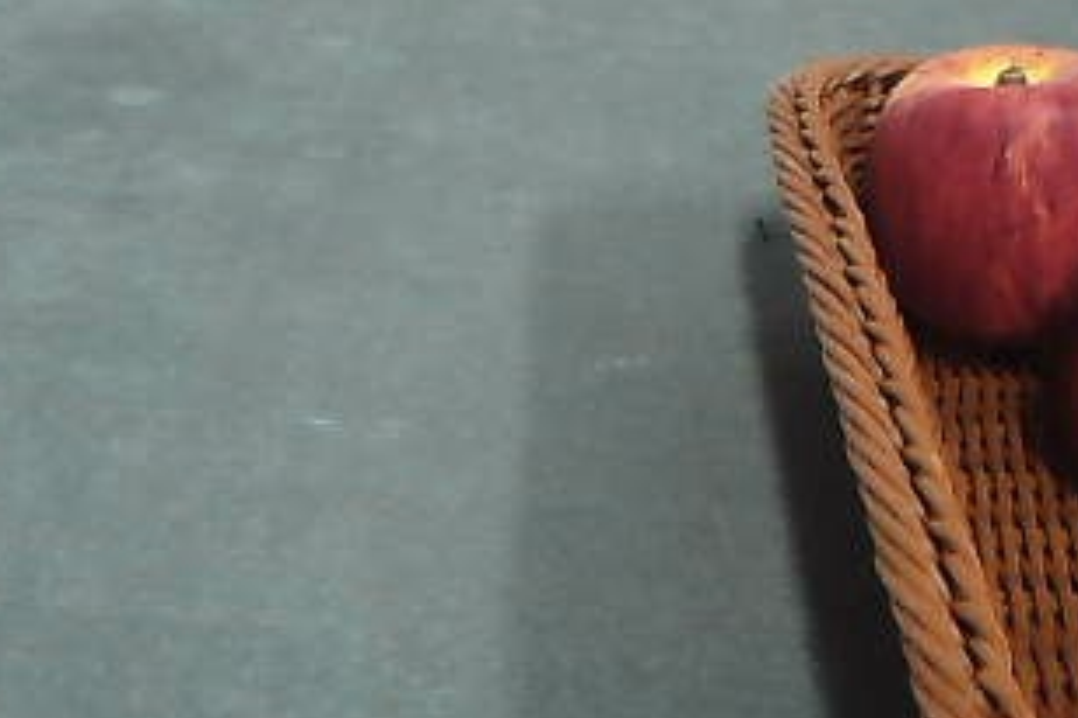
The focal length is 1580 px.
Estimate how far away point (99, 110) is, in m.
0.524
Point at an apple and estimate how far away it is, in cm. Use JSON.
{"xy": [1013, 155], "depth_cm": 36.0}
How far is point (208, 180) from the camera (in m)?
0.484
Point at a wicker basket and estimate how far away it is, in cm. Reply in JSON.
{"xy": [1076, 635], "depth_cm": 31.1}
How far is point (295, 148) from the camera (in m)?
0.509
